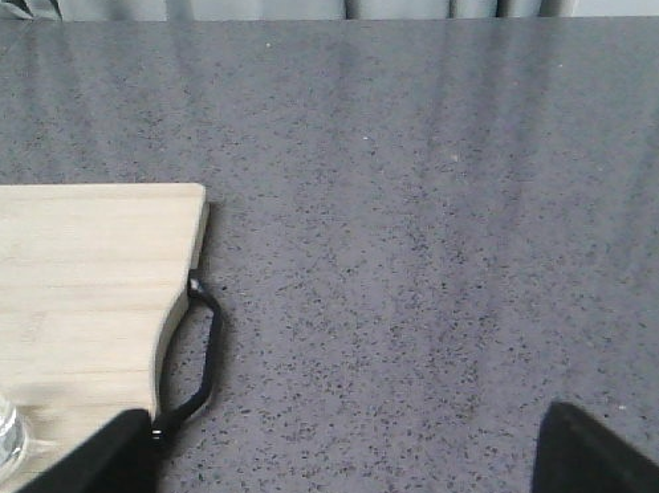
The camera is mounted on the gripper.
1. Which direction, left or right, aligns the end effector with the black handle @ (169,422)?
left
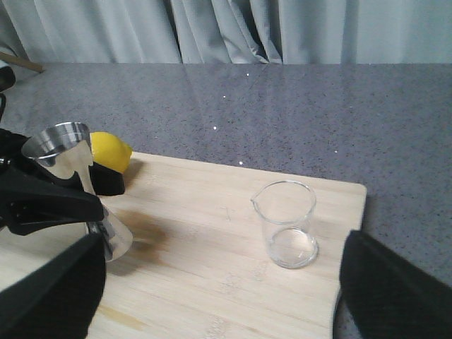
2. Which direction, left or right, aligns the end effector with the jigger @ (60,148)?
left
